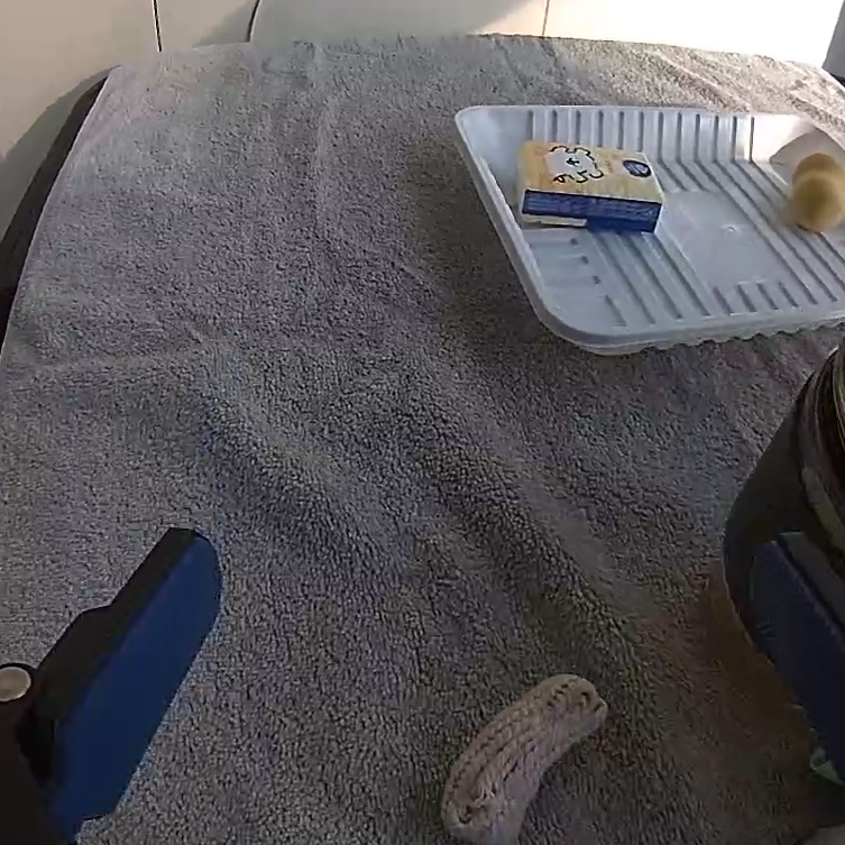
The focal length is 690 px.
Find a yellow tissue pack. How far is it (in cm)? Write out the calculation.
Pixel: (571, 184)
Edge pixels: (519, 180), (663, 193)
Size in pixels = sqrt((663 - 519)**2 + (193 - 180)**2) = 145 px
Actual size ~ 7.6 cm
Distance from the camera = focal length * actual size / size in pixels = 690 * 7.6 / 145 = 36.2 cm
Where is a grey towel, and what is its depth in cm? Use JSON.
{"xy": [277, 336], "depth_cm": 28.7}
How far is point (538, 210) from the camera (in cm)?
34.9
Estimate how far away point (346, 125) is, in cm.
42.0
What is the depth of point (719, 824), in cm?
16.2
